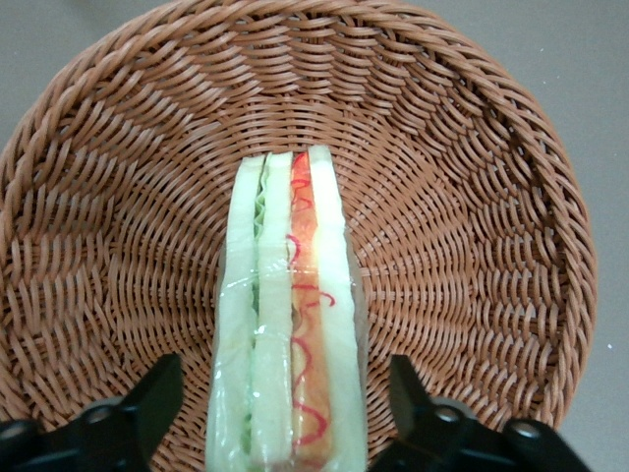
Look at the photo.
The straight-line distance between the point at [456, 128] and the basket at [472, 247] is 7.1cm.
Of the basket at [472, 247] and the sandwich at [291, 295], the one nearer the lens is the sandwich.
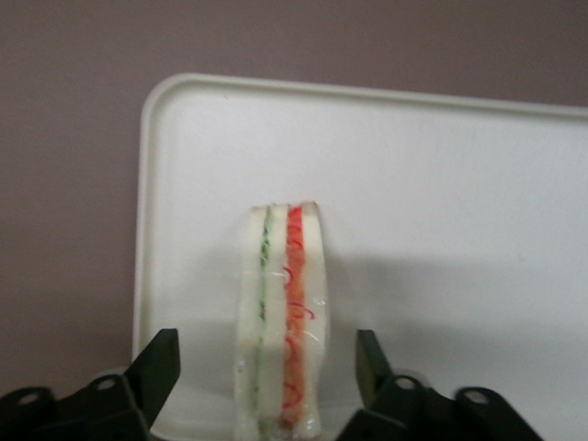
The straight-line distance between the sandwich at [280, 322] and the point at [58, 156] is 20.4cm.
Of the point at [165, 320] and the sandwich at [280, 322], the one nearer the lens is the sandwich at [280, 322].
